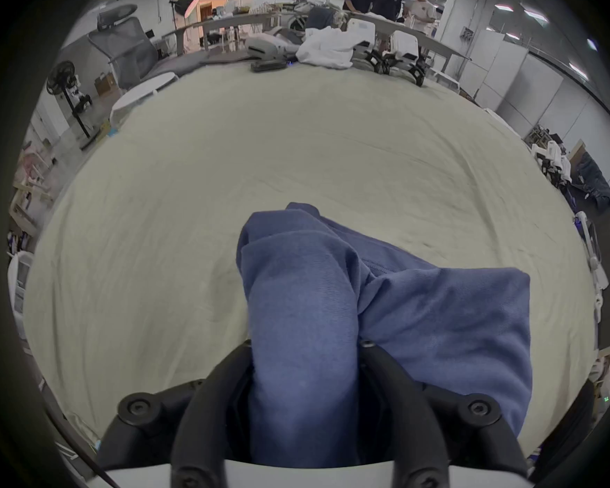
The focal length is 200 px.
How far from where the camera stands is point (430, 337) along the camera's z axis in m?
0.11

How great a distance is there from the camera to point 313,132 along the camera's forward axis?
0.714 feet

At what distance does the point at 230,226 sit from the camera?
15.1 centimetres

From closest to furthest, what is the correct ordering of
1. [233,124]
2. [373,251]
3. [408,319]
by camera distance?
[408,319] → [373,251] → [233,124]

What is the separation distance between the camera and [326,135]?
215 millimetres

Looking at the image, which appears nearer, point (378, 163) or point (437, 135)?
point (378, 163)

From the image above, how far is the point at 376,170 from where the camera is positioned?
0.631 feet

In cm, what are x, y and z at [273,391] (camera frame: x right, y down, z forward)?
(-1.3, 6.0, 6.6)

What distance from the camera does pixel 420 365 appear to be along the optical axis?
10.3cm

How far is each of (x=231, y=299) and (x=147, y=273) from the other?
0.08m

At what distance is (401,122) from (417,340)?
0.32 meters

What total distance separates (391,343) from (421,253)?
82 mm

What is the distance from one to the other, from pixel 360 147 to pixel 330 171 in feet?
0.21

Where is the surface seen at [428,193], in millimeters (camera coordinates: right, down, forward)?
(136, -56, 185)

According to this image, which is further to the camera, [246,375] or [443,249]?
[443,249]

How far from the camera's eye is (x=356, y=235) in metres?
0.15

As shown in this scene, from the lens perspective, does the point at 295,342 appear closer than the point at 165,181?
Yes

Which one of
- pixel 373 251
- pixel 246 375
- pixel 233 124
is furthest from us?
pixel 233 124

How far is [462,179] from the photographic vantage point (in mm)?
209

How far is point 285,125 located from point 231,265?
0.19 meters

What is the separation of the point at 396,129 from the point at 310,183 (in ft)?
0.62

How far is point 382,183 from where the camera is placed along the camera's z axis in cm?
18.4

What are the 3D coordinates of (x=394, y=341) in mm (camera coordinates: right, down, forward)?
(59, 65, 112)
